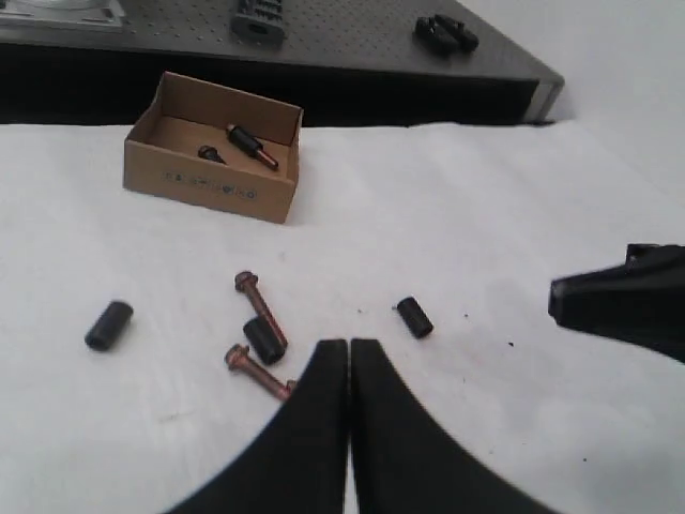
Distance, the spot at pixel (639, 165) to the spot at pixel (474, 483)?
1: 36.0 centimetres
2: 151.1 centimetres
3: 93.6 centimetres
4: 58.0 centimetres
3

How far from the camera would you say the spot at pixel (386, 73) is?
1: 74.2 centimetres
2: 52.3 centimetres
1

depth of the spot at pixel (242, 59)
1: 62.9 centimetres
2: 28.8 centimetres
1

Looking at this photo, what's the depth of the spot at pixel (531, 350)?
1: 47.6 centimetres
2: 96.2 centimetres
1

